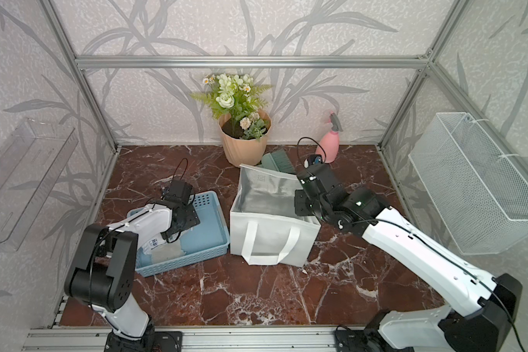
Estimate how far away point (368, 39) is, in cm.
93.3
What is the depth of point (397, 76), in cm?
103.5
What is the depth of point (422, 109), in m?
1.036
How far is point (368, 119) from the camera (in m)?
1.194
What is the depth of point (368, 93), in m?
1.097
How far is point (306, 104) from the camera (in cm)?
113.2
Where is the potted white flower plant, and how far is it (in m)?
(244, 124), 1.032 m
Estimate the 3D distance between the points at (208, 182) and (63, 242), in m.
0.528
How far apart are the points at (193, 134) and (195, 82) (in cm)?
26.0
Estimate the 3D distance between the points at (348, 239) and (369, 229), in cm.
50.7
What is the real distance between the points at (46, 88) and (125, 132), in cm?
39.1
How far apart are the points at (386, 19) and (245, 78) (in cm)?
47.4
